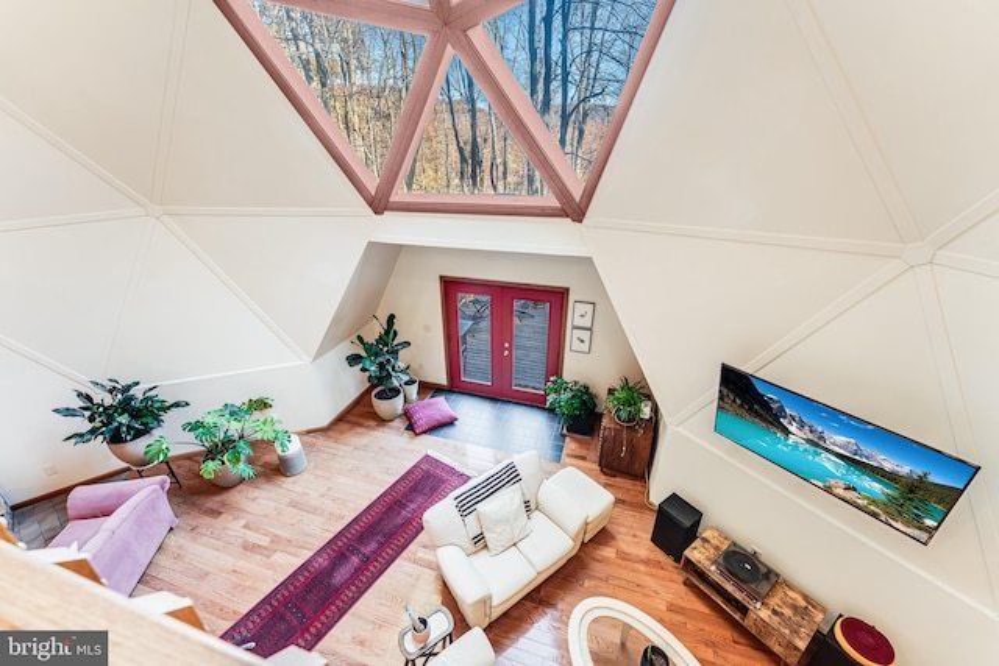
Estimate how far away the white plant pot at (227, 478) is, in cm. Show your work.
Edges: (216, 470), (237, 486)
Physical size ≈ 29.4 cm
Size in the image = √((237 − 216)² + (486 − 470)²) = 26 px
Focal length ≈ 400 px
Depth = focal length × physical size ÷ size in the image = 400 × 29.4 ÷ 26 = 452.3 cm
